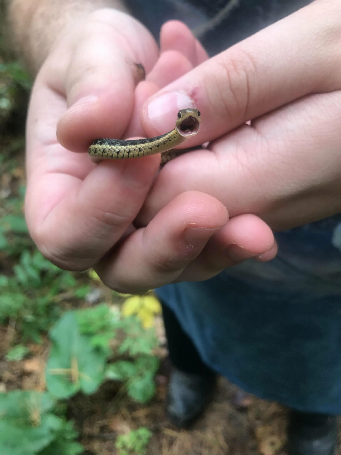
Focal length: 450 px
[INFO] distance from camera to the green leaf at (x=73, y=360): 81.2 centimeters
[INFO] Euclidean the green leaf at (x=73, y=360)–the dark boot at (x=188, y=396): 25.2 centimeters
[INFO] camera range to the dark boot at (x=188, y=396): 90.4 centimeters
